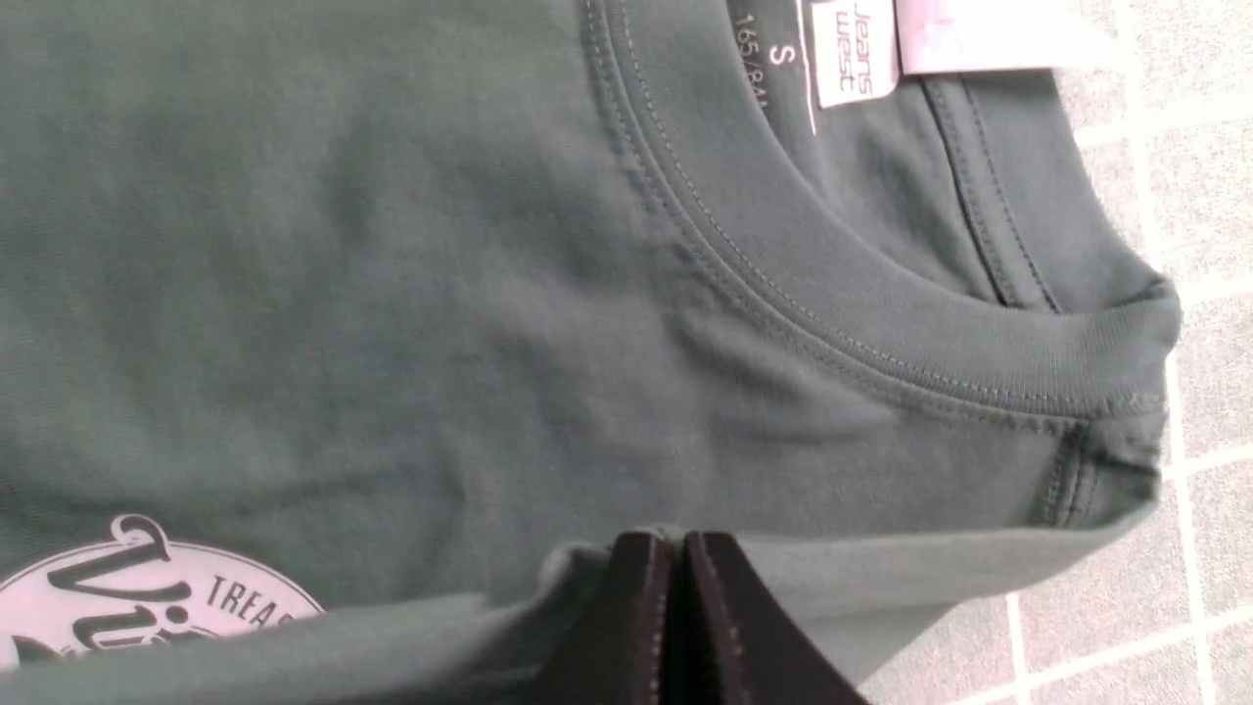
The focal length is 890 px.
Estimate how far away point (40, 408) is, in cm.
16.2
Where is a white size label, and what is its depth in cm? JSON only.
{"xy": [857, 50], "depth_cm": 18.2}
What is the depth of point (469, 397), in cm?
17.6
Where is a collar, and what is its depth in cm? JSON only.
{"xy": [882, 324], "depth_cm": 18.9}
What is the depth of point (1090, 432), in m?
0.198
